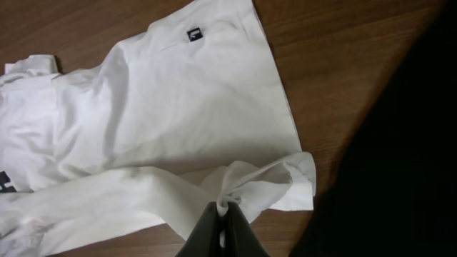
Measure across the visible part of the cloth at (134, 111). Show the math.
Real size ≈ 26.5 cm
Opposite edges: (118, 42), (160, 222)
Apparent size = √((160 − 118)² + (222 − 42)²) = 185 px
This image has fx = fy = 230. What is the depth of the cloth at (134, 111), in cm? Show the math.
Depth = focal length × real size ÷ apparent size = 230 × 26.5 ÷ 185 = 32.9 cm
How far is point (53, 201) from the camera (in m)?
0.371
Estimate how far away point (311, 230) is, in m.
0.285
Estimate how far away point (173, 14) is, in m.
0.297
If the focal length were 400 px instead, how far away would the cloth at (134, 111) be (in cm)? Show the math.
Depth = focal length × real size ÷ apparent size = 400 × 26.5 ÷ 185 = 57.3 cm
